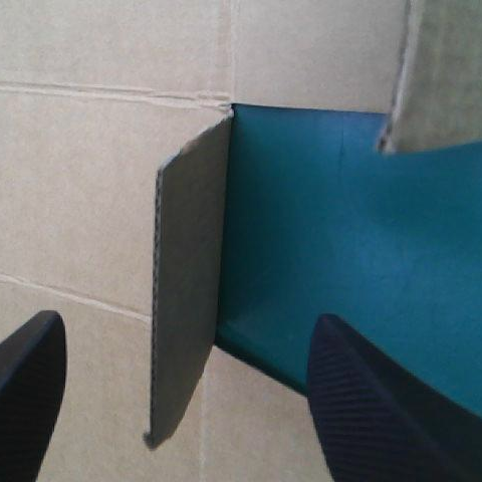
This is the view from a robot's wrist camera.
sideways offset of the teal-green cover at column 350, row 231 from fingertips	5.9 centimeters to the right
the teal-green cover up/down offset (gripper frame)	0.6 centimeters up
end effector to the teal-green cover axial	6.2 centimeters
